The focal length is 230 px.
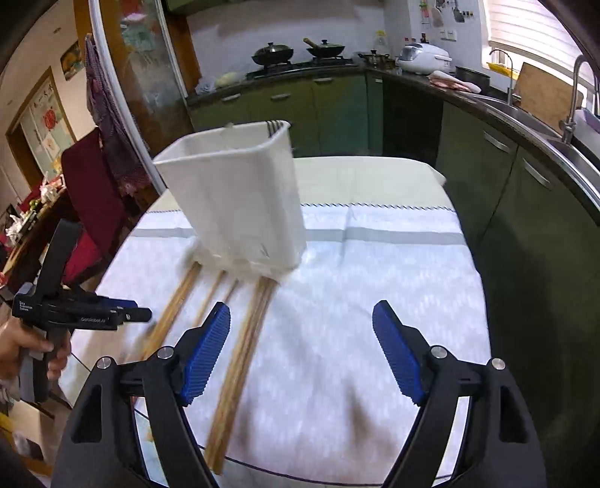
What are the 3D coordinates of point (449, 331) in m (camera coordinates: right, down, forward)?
(0.153, 0.085, 0.187)

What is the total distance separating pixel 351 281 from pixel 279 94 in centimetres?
153.7

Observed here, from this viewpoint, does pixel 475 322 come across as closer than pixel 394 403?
No

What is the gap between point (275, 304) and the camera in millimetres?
245

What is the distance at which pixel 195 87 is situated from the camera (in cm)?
141.8

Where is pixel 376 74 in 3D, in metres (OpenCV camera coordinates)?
(0.486, -1.074, 1.077)

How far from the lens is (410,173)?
37.2 centimetres

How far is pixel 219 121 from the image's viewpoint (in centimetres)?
142.0

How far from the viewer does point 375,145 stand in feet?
5.09

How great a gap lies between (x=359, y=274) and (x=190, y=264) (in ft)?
0.75

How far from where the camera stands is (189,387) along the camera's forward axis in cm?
6.2

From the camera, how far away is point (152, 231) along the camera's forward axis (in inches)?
15.17

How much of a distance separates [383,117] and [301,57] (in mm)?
990

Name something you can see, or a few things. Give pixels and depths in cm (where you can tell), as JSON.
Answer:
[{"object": "dark red chair", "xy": [94, 180]}, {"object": "white tablecloth", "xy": [375, 300]}, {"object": "sink counter", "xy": [525, 113]}, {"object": "white plastic utensil bin", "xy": [240, 203], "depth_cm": 20.6}]

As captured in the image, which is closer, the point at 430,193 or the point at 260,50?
the point at 430,193

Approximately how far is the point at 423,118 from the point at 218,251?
105.0cm

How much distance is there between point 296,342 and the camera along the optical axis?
21.3cm

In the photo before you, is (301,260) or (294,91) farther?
(294,91)
